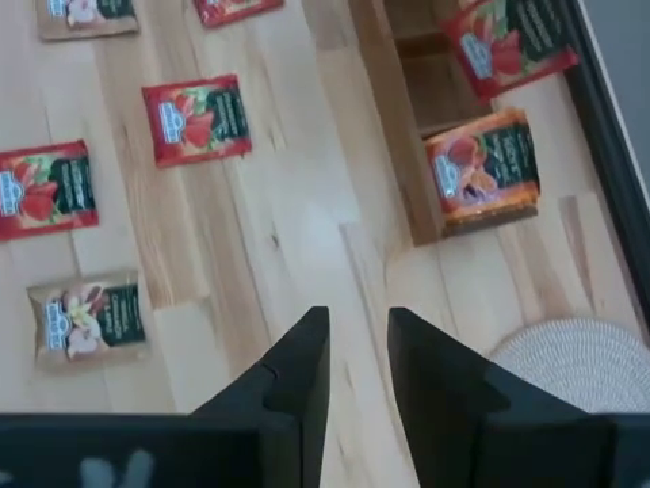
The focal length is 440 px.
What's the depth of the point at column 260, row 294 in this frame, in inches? Approximately 13.4 in.
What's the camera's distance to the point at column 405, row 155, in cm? Approximately 34.6 cm.
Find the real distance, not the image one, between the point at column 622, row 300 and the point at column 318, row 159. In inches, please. Approximately 11.7 in.
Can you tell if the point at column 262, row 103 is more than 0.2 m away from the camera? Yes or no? Yes.
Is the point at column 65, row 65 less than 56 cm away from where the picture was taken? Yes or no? Yes.
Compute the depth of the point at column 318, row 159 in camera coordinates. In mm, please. Approximately 363 mm.
